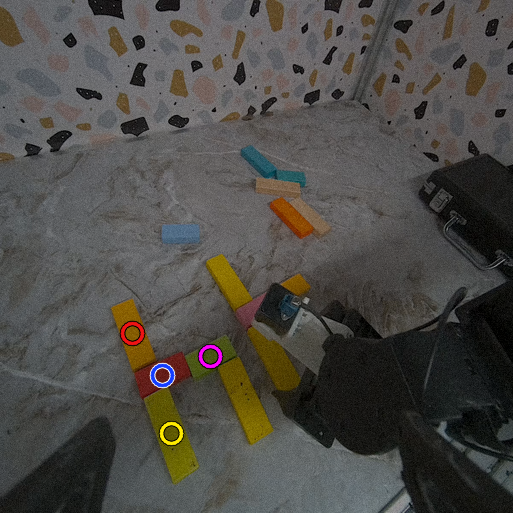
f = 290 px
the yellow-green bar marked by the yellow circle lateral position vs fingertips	3.6 inches to the left.
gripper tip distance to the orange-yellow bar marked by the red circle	12.4 inches.
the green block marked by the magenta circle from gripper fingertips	11.0 inches.
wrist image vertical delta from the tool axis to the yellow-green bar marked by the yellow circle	8.0 inches down.
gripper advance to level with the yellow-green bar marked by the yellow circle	5.6 inches.
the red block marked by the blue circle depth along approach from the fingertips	7.5 inches.
